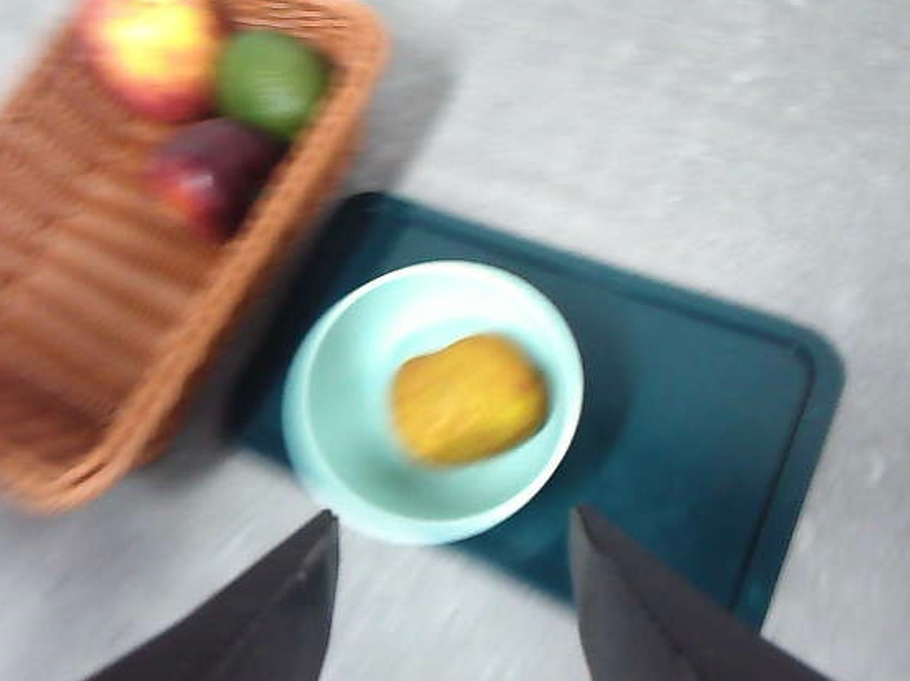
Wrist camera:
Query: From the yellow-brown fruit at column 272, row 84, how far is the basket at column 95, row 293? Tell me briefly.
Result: It's about 15.4 centimetres.
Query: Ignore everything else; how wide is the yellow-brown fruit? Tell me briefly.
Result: My estimate is 5.8 centimetres.
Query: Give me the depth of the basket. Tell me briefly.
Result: About 41.1 centimetres from the camera.
